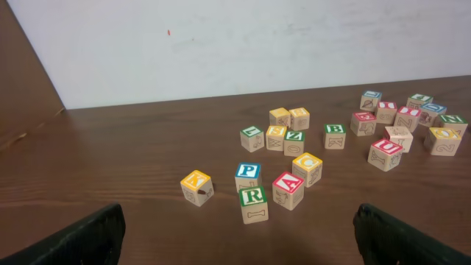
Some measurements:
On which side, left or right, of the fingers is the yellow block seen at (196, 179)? Left.
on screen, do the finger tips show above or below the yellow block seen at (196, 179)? Below.
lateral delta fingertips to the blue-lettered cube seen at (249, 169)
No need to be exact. Right 16mm.
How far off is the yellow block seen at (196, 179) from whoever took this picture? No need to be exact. 314mm.
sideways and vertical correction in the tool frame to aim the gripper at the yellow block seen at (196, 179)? Left 53mm, then down 121mm.
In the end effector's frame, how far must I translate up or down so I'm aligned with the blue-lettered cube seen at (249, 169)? Down 112mm.
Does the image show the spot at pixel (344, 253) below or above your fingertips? Below.
